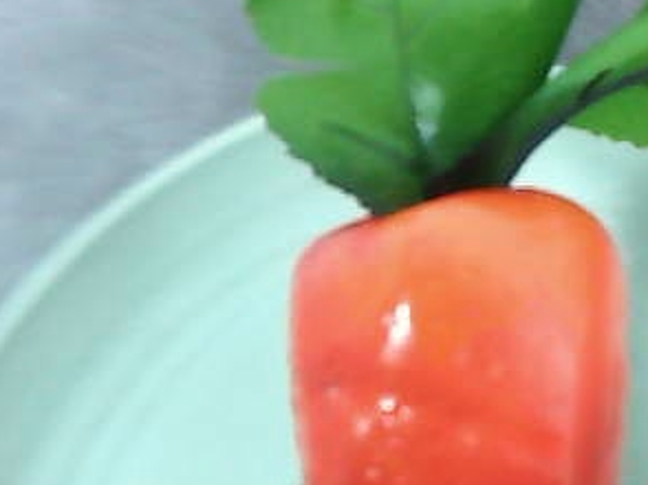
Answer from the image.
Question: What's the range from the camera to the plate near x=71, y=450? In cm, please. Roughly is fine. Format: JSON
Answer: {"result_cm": 22}

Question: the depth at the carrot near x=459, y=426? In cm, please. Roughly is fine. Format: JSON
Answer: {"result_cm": 10}

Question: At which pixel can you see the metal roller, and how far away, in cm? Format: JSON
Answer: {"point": null, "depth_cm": null}

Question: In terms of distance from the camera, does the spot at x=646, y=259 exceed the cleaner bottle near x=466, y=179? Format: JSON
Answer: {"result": null}

